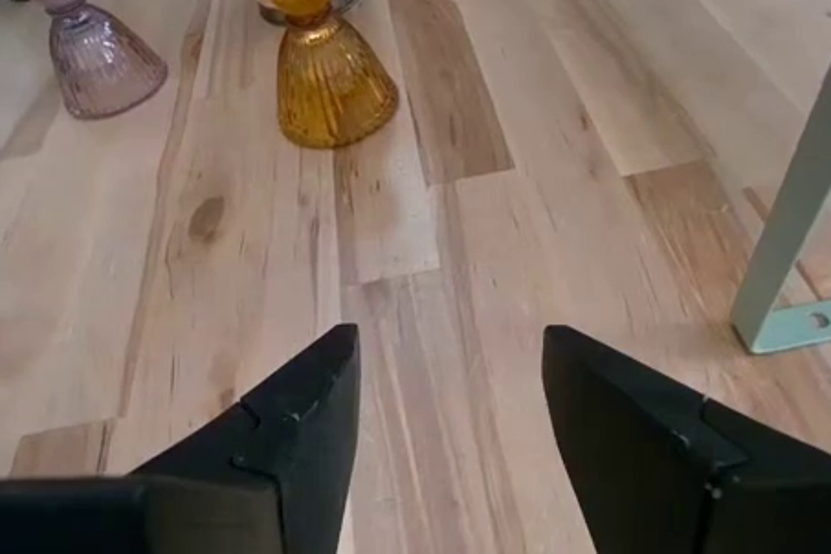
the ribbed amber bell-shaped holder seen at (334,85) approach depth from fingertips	22 centimeters.
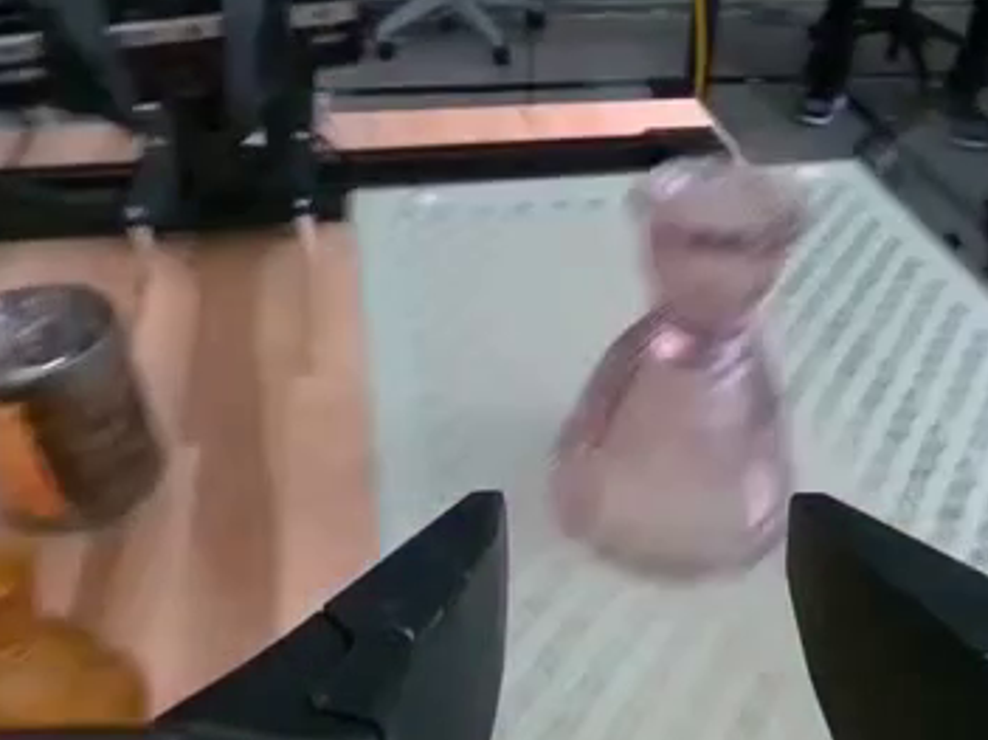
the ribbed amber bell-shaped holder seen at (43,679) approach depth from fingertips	17 centimeters.
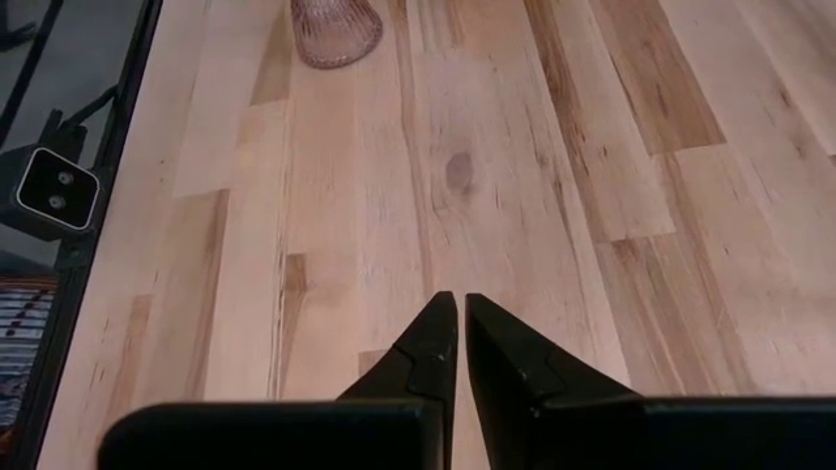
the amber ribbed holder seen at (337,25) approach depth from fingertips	24 centimeters.
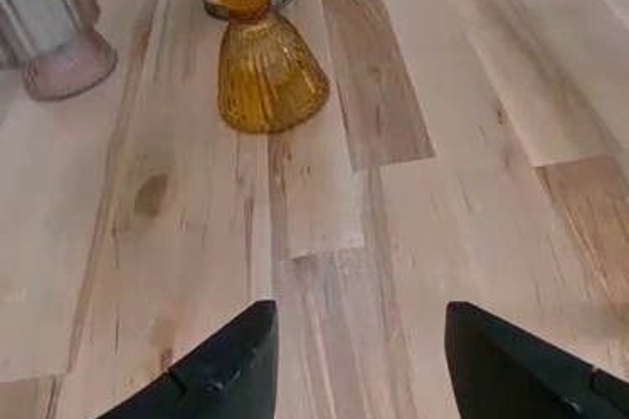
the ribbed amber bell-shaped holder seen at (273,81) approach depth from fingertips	22 centimeters.
